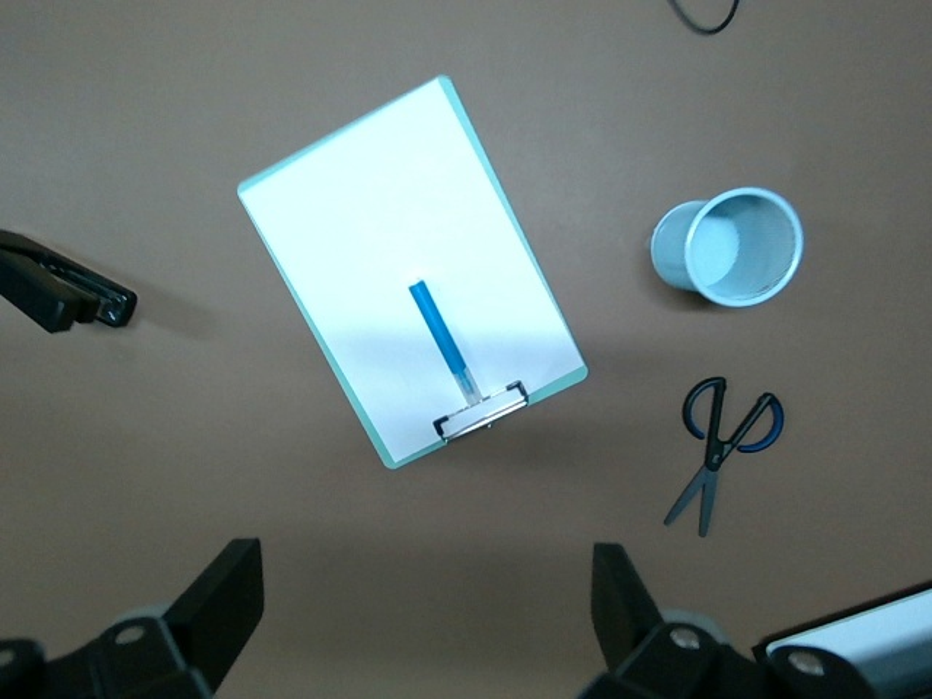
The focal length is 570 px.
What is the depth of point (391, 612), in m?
0.592
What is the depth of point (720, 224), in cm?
51.0
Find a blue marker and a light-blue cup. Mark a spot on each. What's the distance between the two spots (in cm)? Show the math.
Blue marker: pixel (447, 348), depth ≈ 53.2 cm
Light-blue cup: pixel (730, 248), depth ≈ 51.3 cm
Gap across the image ≈ 27.5 cm
Depth gap = 53.2 − 51.3 = 1.9 cm
Total distance = √(gap across the image² + depth gap²) = √(27.5² + 1.9²) = 27.6 cm
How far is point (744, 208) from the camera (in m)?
0.465
